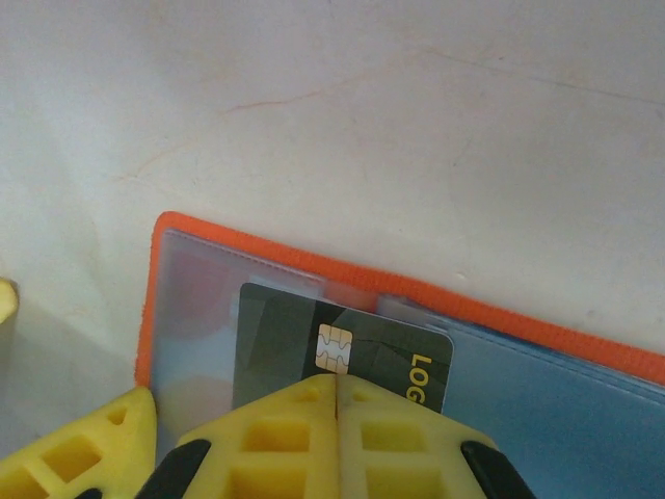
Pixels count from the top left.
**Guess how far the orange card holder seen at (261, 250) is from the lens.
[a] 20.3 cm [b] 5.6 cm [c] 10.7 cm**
[c]

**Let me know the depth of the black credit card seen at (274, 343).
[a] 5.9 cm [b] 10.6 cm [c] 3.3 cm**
[b]

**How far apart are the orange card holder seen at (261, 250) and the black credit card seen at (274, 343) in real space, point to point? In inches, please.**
1.0 in

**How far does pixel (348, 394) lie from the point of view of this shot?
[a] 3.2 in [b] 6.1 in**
[a]

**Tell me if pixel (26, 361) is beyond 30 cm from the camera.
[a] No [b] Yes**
[a]

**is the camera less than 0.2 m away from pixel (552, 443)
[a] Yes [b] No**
[a]

